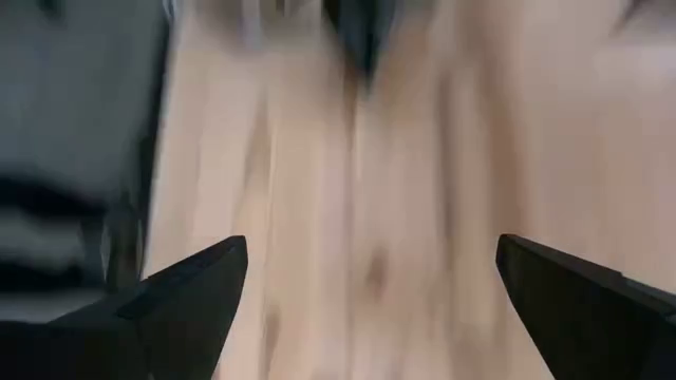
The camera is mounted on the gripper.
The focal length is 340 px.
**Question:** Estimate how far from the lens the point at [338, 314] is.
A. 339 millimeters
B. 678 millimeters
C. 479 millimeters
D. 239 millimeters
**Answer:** A. 339 millimeters

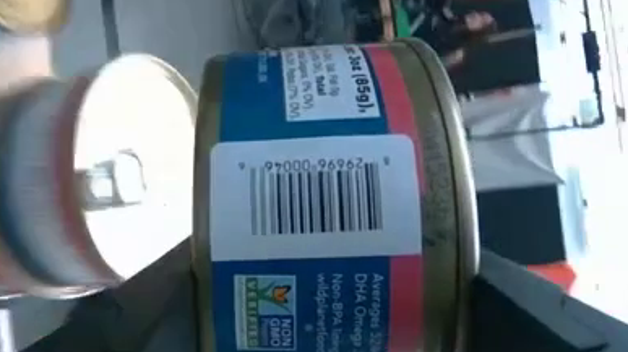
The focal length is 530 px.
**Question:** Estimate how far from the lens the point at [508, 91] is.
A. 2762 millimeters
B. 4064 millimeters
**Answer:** B. 4064 millimeters

